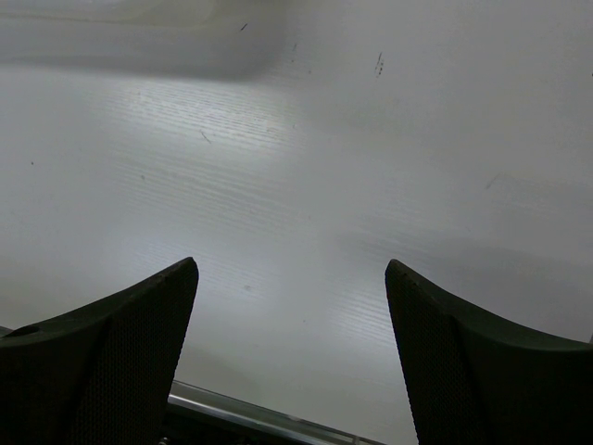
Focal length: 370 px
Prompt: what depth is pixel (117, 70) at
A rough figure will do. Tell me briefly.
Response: Pixel (117, 70) has a depth from the camera of 32 cm.

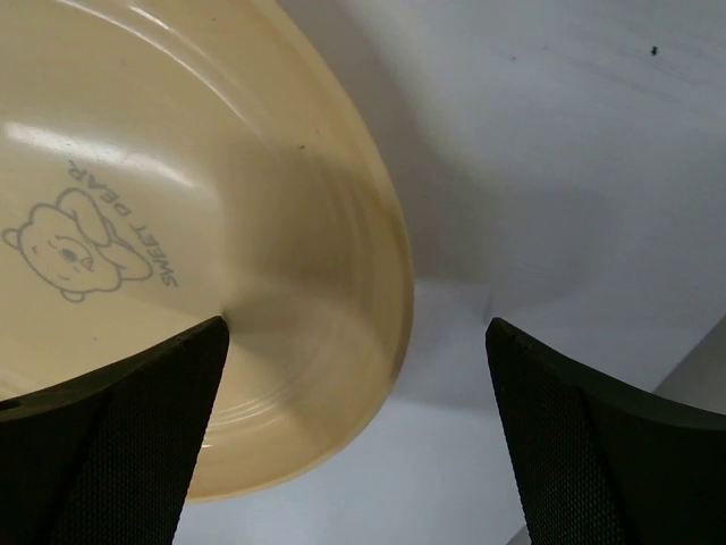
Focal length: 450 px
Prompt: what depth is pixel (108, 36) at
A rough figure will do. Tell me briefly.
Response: Pixel (108, 36) has a depth from the camera of 10 cm.

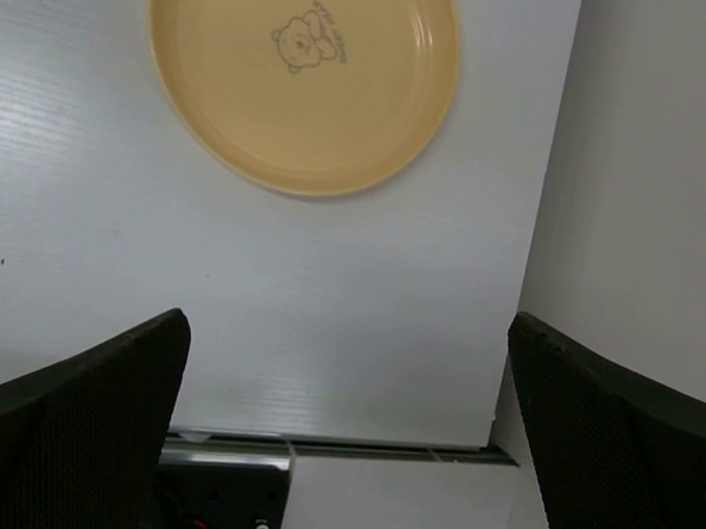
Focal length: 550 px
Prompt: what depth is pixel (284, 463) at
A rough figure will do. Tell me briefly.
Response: Pixel (284, 463) has a depth from the camera of 39 cm.

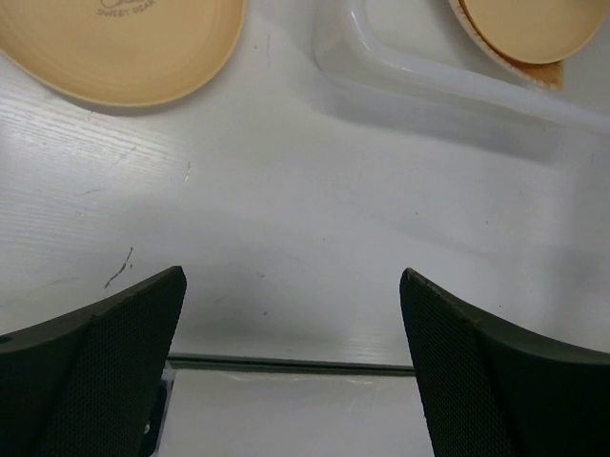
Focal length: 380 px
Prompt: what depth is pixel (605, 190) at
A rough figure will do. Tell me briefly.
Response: Pixel (605, 190) has a depth from the camera of 58 cm.

